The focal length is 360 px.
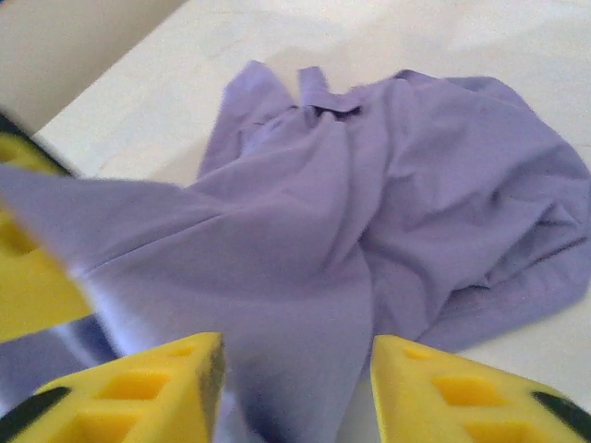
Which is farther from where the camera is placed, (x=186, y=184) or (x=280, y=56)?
(x=280, y=56)

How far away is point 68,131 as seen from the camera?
1.749 feet

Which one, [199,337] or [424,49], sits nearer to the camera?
[199,337]

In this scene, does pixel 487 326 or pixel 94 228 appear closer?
pixel 94 228

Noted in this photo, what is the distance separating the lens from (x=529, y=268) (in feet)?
0.786

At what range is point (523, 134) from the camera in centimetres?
26.3

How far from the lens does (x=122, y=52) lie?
0.674 meters

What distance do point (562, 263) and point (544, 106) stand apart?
156mm

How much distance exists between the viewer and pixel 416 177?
0.847ft

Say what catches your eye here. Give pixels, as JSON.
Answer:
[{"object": "t-shirt", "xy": [369, 185]}]

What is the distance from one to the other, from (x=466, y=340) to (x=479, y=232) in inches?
2.86

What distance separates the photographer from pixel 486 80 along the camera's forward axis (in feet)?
1.087

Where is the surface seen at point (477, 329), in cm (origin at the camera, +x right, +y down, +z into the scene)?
(12.0, 7.0, 23.4)

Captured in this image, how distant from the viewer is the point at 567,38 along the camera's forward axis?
0.344m

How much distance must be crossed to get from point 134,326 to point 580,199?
11.33 inches

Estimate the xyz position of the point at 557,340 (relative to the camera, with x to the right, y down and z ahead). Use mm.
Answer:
(167, 75, 227)

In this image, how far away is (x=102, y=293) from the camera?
0.345ft

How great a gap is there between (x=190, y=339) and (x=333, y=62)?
16.31 inches
